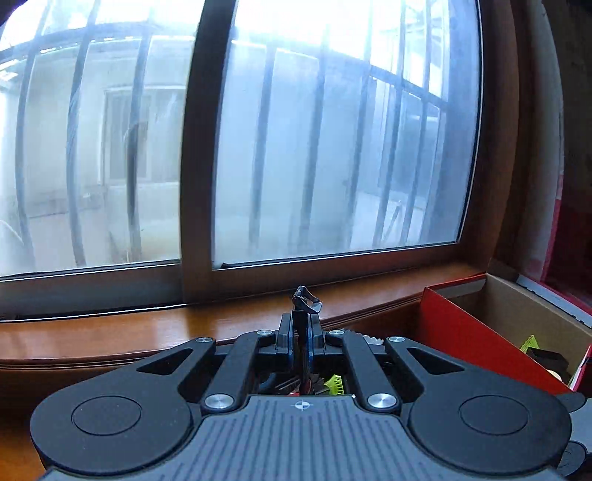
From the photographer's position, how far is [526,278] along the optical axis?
24.59 inches

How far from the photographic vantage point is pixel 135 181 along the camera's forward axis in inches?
12.98

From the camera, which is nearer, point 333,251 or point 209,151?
point 209,151

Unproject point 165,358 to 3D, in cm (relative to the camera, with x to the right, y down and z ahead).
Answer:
(-4.4, 3.4, 7.8)

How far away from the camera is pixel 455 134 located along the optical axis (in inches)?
22.60

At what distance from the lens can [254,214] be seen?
41.1cm

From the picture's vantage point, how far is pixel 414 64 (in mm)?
451

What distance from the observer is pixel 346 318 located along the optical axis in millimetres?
390

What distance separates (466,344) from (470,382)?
392mm

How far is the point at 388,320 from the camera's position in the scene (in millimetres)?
434

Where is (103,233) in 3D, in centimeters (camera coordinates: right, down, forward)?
(-28.6, -2.9, 32.6)

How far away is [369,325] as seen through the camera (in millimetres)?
413

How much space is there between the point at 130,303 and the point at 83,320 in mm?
81

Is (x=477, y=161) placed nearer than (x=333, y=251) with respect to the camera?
No

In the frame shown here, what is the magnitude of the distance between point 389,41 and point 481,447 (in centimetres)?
59.6

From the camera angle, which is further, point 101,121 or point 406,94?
point 406,94

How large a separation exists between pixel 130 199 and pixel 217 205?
130 mm

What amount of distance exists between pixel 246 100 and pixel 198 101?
8.0cm

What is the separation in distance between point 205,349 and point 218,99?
0.312m

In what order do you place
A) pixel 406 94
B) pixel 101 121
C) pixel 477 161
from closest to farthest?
1. pixel 101 121
2. pixel 406 94
3. pixel 477 161

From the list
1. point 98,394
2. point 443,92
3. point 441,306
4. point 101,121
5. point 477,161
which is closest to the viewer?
point 98,394

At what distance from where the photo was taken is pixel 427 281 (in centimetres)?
53.3

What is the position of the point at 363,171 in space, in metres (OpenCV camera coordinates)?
(0.111, -0.149, 0.480)
